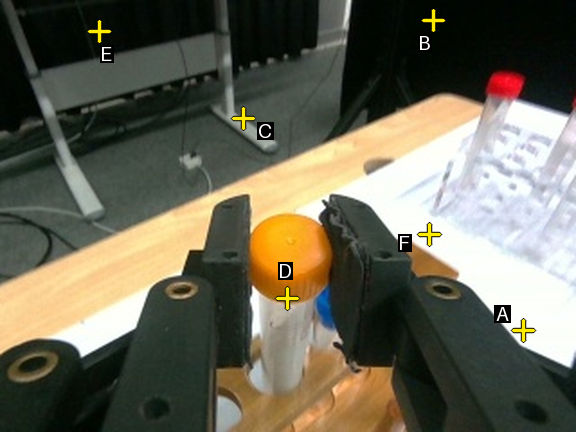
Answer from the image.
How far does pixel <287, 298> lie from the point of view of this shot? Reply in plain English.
86 mm.

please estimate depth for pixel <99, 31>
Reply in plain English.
It's 1635 mm away.

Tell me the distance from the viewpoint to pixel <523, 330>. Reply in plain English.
The depth is 281 mm.

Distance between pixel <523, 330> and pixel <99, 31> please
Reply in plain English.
I get 1894 mm.

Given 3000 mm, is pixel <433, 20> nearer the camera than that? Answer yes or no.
yes

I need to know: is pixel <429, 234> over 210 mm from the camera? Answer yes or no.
yes

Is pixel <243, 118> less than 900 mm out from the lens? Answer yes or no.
no

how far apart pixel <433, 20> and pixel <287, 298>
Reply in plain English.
It comes to 1463 mm.

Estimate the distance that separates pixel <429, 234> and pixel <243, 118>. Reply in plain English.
Somewhere around 1633 mm.

